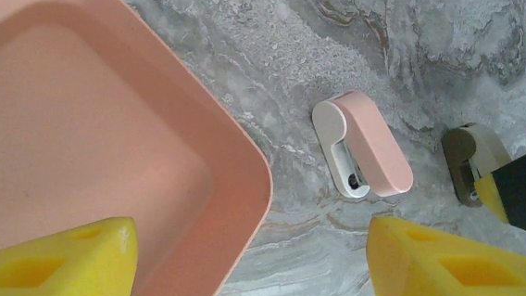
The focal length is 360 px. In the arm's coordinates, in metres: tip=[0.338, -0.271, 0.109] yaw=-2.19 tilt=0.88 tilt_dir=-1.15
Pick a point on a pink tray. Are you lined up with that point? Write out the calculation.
Pink tray: pixel (246, 197)
Spot straight below the gripper: (150, 222)
Error right in the picture ≈ 0.035 m
Error up in the picture ≈ 0.011 m
Picture right, in the arm's axes = (cos(yaw), sin(yaw)) = (cos(-2.19), sin(-2.19)) = (-0.580, -0.814)
Picture up, in the arm's axes = (-sin(yaw), cos(yaw)) = (0.814, -0.580)
Move = error right × picture right + error up × picture up = 0.035 × (-0.580, -0.814) + 0.011 × (0.814, -0.580) = (-0.011, -0.035) m
Goal = tip + move = (0.338, -0.271) + (-0.011, -0.035) = (0.327, -0.306) m
Distance to move = √((-0.011)² + (-0.035)²) = 0.037 m
Lined up (within 0.02 m)? 0.037 ≥ 0.02, so no
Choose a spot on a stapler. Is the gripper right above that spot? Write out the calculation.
Stapler: pixel (362, 146)
Spot straight below the gripper: (150, 222)
Error right in the picture ≈ 0.110 m
Error up in the picture ≈ 0.040 m
Picture right, in the arm's axes = (cos(yaw), sin(yaw)) = (cos(-2.19), sin(-2.19)) = (-0.580, -0.814)
Picture up, in the arm's axes = (-sin(yaw), cos(yaw)) = (0.814, -0.580)
Move = error right × picture right + error up × picture up = 0.110 × (-0.580, -0.814) + 0.040 × (0.814, -0.580) = (-0.031, -0.113) m
Goal = tip + move = (0.338, -0.271) + (-0.031, -0.113) = (0.307, -0.384) m
Distance to move = √((-0.031)² + (-0.113)²) = 0.117 m
Lined up (within 0.02 m)? 0.117 ≥ 0.02, so no
